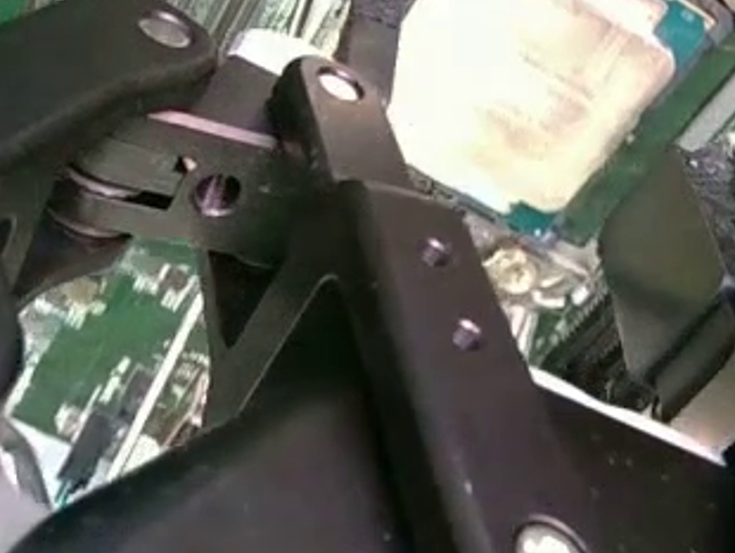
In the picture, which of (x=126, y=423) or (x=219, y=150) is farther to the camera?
(x=126, y=423)

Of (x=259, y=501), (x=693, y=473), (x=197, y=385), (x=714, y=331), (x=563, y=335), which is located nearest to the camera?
(x=259, y=501)

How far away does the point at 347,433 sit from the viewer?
0.239 ft

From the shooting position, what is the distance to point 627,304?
5.47 inches

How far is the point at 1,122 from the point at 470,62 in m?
0.091

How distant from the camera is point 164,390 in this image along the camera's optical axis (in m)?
0.224

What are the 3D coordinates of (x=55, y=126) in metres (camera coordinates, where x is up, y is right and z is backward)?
(0.013, -0.027, -0.083)

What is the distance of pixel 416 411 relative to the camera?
7.0 cm

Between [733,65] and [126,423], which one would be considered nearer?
[733,65]

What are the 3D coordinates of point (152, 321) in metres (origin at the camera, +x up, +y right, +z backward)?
(-0.009, -0.046, -0.211)

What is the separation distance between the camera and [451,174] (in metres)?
0.169

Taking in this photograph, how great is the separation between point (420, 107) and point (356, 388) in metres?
0.092

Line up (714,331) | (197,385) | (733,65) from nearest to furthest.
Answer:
(714,331) → (733,65) → (197,385)

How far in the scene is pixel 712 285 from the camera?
12.3 centimetres

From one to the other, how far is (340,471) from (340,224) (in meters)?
0.027

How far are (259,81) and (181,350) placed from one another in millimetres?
114

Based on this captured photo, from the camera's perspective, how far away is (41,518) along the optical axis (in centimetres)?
6.7

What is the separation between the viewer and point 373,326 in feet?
0.258

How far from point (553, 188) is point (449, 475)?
0.110 m

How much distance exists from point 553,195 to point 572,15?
3.5 centimetres

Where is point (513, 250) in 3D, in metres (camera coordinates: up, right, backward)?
(0.005, 0.028, -0.180)

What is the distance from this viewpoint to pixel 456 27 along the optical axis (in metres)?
0.150
